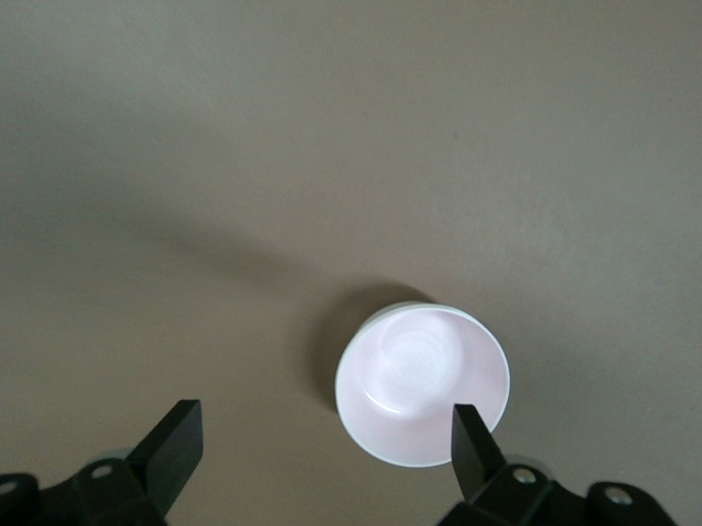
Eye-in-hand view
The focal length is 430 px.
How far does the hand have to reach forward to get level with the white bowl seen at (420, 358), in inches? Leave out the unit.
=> 5.8
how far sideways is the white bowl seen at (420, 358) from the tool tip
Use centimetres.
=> 5.9 to the right
